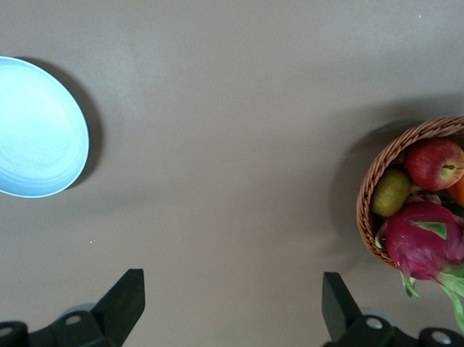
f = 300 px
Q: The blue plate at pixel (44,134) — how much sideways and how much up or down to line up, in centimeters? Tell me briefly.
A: 29.6 cm left and 9.7 cm up, then it's aligned.
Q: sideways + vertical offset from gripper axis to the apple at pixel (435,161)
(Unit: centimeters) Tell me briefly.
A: Roughly 24.8 cm right and 5.9 cm up.
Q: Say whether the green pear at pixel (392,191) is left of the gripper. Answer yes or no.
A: No
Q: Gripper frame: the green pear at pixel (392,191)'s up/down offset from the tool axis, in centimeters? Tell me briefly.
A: Just 1.7 cm up.
